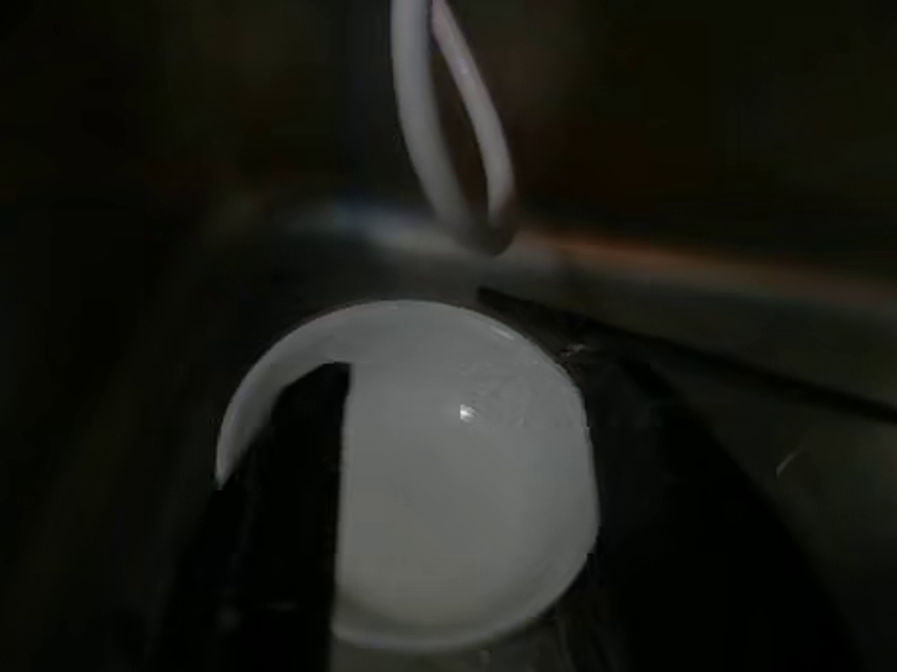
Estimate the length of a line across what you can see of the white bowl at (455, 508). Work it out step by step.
Actual span ~ 15.1 cm
Edges: (312, 321), (536, 615)
Span in pixels = sqrt((536 - 312)**2 + (615 - 321)**2) = 370 px
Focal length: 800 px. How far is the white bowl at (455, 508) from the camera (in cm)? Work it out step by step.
Distance from the camera = focal length * actual span / span in pixels = 800 * 15.1 / 370 = 32.6 cm
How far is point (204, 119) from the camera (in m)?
0.366
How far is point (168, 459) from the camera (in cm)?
33.3
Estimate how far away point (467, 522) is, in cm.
31.9
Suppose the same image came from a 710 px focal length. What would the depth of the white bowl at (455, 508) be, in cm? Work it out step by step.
Distance from the camera = focal length * actual span / span in pixels = 710 * 15.1 / 370 = 29.0 cm
